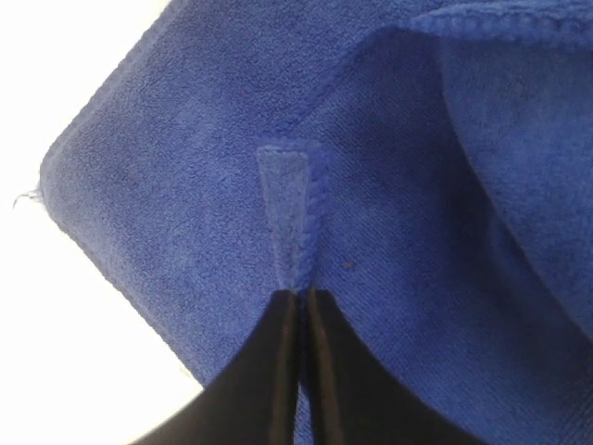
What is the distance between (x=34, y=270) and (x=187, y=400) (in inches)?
3.52

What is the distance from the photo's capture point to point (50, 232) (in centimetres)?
19.8

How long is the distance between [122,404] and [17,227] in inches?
3.59

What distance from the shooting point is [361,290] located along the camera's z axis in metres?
0.149

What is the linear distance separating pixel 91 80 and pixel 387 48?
11.9 cm

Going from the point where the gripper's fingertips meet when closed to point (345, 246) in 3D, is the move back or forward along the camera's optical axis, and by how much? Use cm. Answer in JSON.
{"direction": "forward", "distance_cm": 2.9}

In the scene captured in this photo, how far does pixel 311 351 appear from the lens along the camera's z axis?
95mm

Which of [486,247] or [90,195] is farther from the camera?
[90,195]

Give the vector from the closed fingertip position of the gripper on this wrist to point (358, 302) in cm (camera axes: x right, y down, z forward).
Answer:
(1.9, 0.1, 3.0)

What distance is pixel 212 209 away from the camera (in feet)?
0.561

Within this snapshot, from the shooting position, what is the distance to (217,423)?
0.208 ft

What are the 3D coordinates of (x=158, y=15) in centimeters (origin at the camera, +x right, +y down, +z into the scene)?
(-5.2, -7.2, 17.7)

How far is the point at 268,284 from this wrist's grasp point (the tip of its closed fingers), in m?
0.050

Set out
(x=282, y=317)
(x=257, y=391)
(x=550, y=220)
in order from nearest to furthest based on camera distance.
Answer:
(x=257, y=391), (x=282, y=317), (x=550, y=220)

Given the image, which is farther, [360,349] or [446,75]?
[446,75]

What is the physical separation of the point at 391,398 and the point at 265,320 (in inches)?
1.36

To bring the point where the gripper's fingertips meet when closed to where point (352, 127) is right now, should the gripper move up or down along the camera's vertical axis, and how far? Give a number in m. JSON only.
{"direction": "up", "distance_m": 0.056}

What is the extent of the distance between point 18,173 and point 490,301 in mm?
194

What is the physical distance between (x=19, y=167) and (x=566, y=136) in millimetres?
205

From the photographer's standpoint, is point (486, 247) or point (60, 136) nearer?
point (486, 247)

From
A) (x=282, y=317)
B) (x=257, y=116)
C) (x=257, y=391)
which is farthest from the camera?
(x=257, y=116)

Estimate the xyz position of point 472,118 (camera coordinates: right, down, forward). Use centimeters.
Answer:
(5.1, -2.4, 13.1)

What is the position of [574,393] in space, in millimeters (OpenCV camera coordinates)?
(83, 57, 137)

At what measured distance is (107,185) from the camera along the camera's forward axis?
7.11 inches

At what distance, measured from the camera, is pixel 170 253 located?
17.8cm

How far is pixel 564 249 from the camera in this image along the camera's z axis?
119 millimetres

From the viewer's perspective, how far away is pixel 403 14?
146 millimetres
